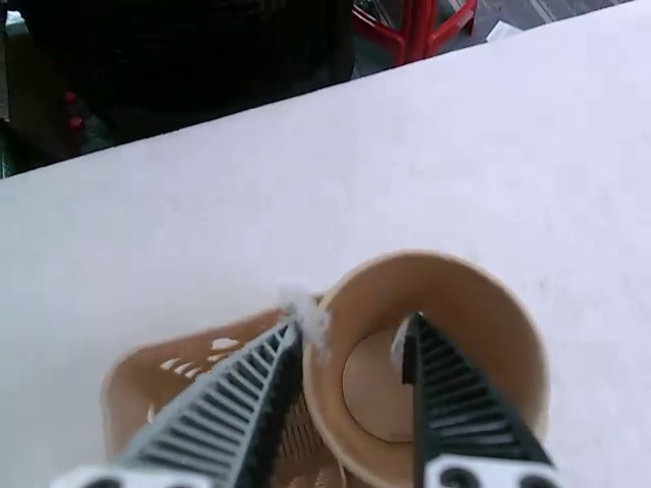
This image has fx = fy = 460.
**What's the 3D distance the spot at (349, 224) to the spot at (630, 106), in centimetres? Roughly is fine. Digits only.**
24

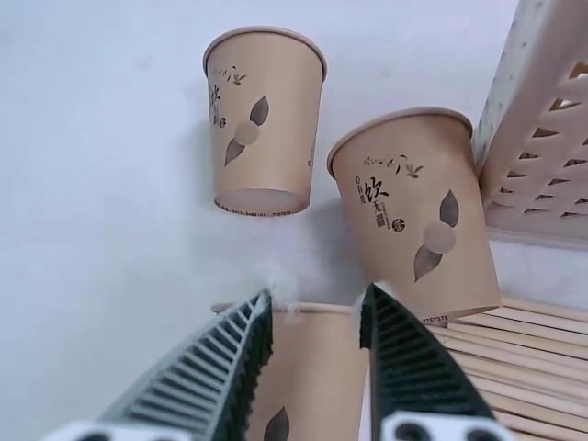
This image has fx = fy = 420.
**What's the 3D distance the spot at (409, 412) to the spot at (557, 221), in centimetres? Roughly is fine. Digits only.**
16

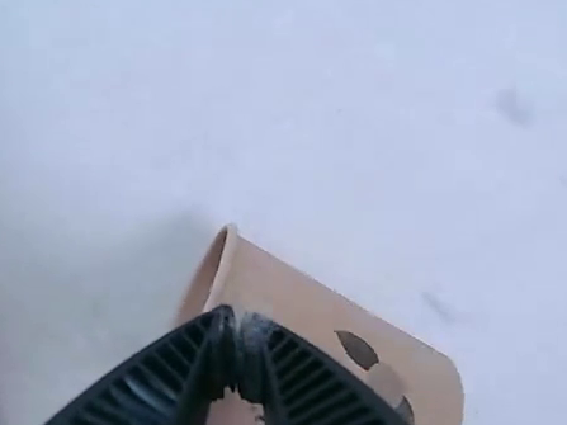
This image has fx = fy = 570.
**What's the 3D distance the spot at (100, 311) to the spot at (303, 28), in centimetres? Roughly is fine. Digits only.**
14

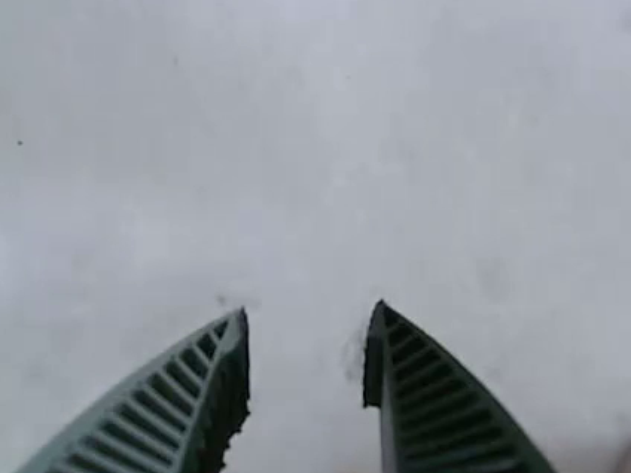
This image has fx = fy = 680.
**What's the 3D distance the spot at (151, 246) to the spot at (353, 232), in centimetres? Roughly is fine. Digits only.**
5

